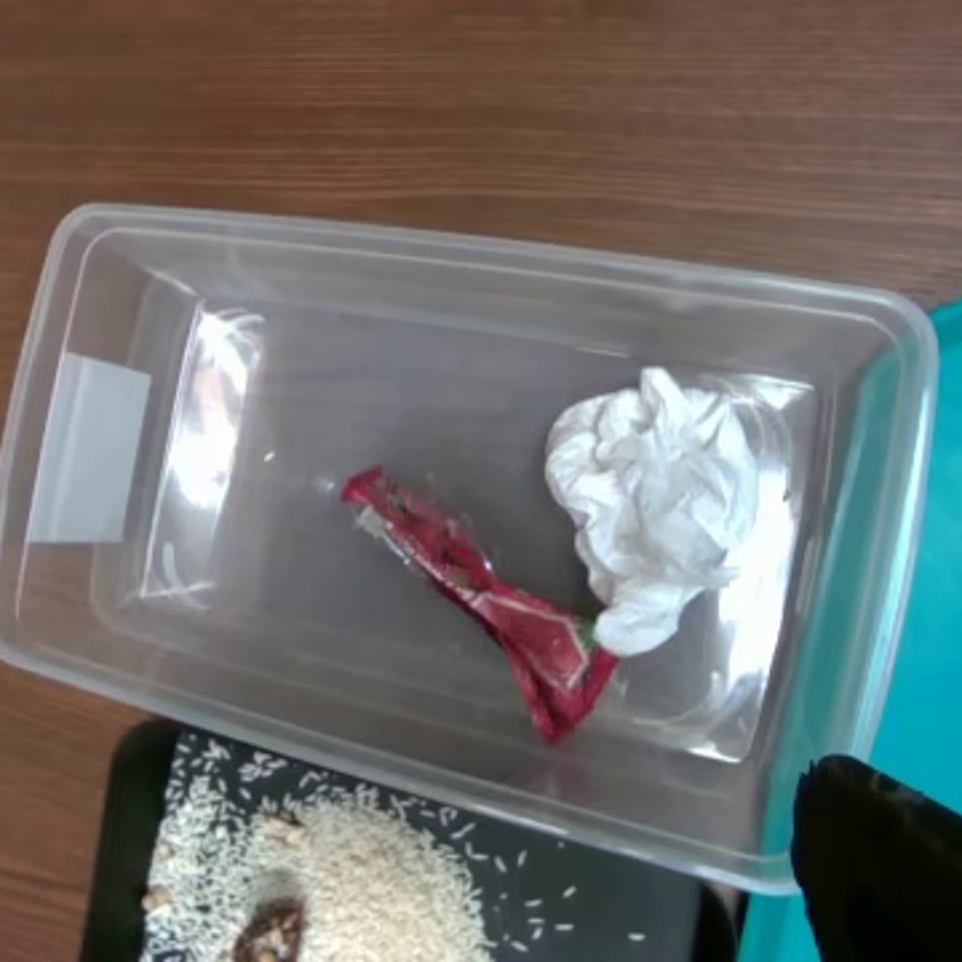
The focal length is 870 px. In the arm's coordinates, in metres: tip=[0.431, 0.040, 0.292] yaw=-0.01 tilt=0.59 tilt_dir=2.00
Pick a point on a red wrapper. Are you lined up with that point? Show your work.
Red wrapper: pixel (562, 669)
Where the gripper would land: (563, 613)
Gap right in the picture ≈ -0.001 m
Gap up in the picture ≈ -0.022 m
Picture right, in the arm's axes = (cos(yaw), sin(yaw)) = (cos(-0.01), sin(-0.01)) = (1.000, -0.010)
Picture up, in the arm's axes = (-sin(yaw), cos(yaw)) = (0.010, 1.000)
Move = gap right × picture right + gap up × picture up = -0.001 × (1.000, -0.010) + (-0.022) × (0.010, 1.000) = (-0.001, -0.022) m
Goal = tip + move = (0.431, 0.040) + (-0.001, -0.022) = (0.430, 0.018) m
Distance to move = √((-0.001)² + (-0.022)²) = 0.022 m
Lined up (within 0.02 m)? 0.022 ≥ 0.02, so no
